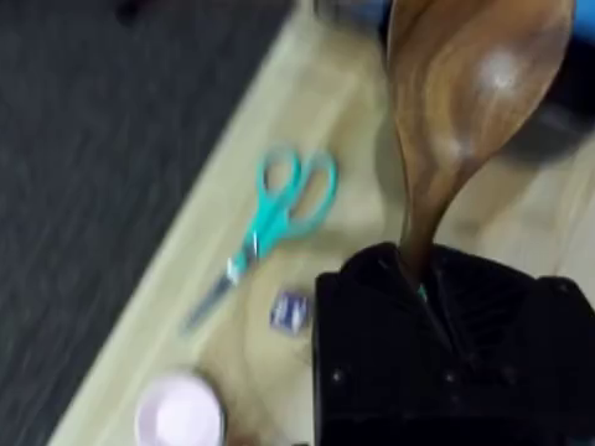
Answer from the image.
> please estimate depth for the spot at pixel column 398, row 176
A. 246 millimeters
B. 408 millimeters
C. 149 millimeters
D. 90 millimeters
B.
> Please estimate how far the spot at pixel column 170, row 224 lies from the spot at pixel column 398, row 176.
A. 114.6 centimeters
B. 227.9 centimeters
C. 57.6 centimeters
A.
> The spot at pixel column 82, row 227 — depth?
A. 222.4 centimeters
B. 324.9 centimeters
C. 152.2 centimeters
C.
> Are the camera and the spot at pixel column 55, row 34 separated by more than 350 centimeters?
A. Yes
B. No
B.
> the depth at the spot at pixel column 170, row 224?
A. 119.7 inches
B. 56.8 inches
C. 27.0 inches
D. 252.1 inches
B.
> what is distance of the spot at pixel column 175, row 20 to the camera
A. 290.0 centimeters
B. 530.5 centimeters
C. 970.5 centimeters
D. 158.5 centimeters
D.
